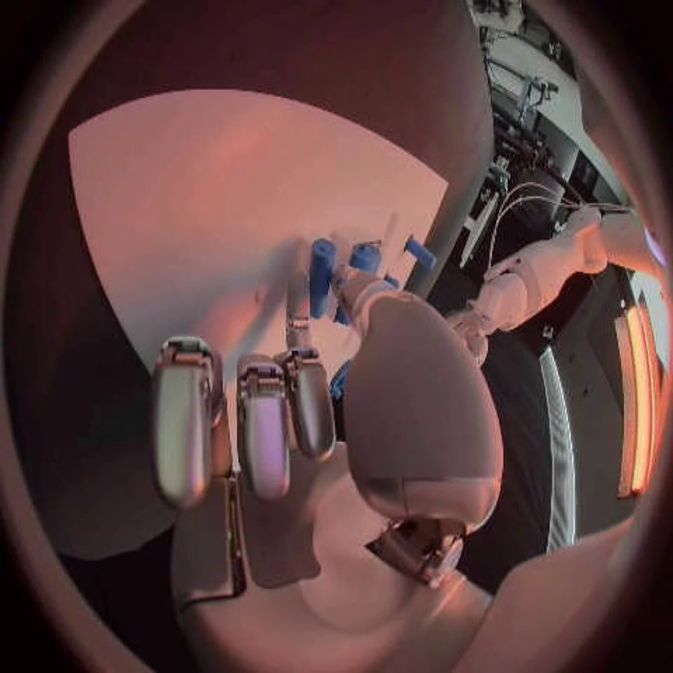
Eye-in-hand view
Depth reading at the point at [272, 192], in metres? It's 0.091 m away.
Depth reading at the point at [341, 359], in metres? It's 0.330 m away.
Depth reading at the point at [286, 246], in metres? It's 0.119 m away.
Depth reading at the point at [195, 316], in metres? It's 0.094 m away.
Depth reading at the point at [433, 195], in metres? It's 0.235 m away.
